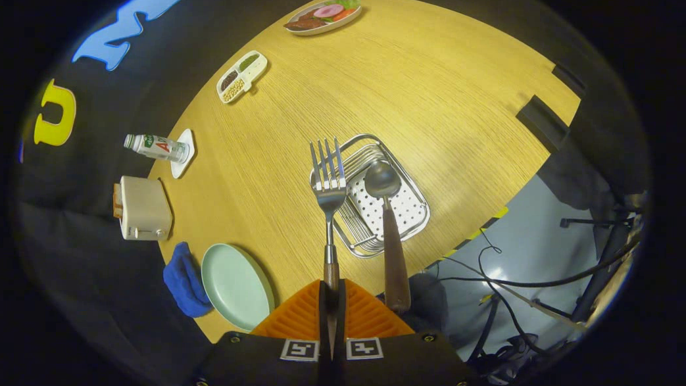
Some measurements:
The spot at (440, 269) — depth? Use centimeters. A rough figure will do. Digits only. 93
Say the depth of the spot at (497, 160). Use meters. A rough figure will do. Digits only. 0.21
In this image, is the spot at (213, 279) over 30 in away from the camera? no
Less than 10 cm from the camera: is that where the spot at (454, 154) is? no
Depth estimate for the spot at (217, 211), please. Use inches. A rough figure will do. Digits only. 16
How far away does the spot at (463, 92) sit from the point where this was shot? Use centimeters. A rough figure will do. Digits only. 23
